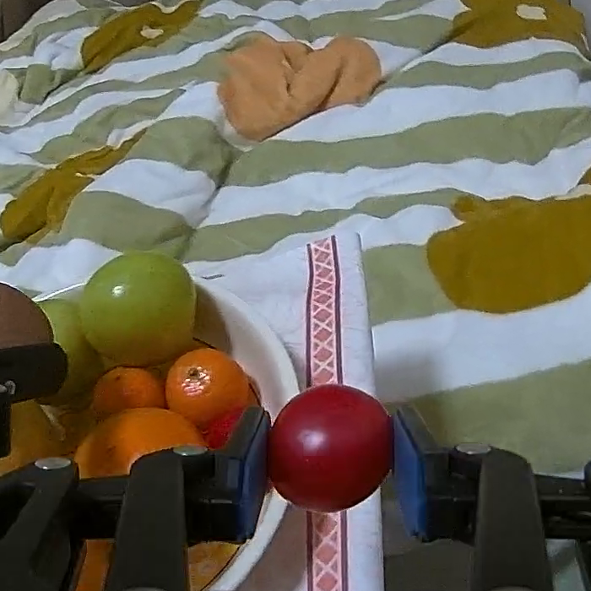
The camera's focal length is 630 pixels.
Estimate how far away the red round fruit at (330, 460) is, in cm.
14.0
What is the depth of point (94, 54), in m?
1.028
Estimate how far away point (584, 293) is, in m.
0.413
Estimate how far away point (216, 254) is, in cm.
65.2
